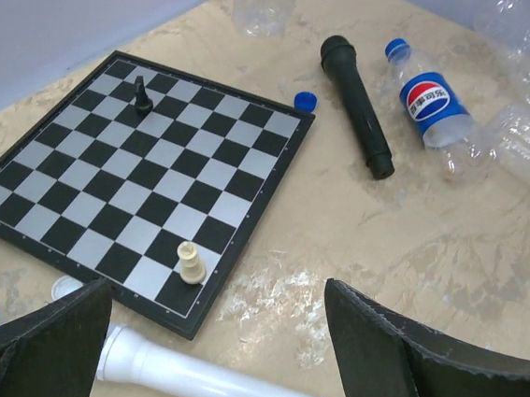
Input: A crop window starts centred on the image; to move it farther from the bottle located at [453, 137], should it slide left or right?
Output: left
Input: If the picture were gradually cropped from its right side, which of the bottle located at [453, 137] or the small blue cap located at [304, 102] would survive longer?
Output: the small blue cap
Input: If the gripper needs to retreat from the white cap located at [64, 285], does it go right or left from the camera's viewpoint?
Output: right
Input: If this photo were flipped vertically, would the small blue cap located at [304, 102] appear on the right or left side of the gripper?
Output: right
